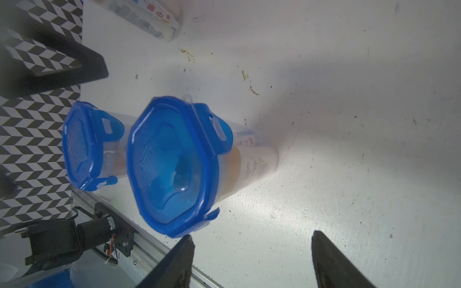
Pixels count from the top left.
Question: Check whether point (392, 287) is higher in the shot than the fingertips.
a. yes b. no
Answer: b.

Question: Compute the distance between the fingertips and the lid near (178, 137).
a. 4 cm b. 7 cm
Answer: b.

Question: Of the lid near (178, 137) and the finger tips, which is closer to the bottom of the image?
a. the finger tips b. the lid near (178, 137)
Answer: a.

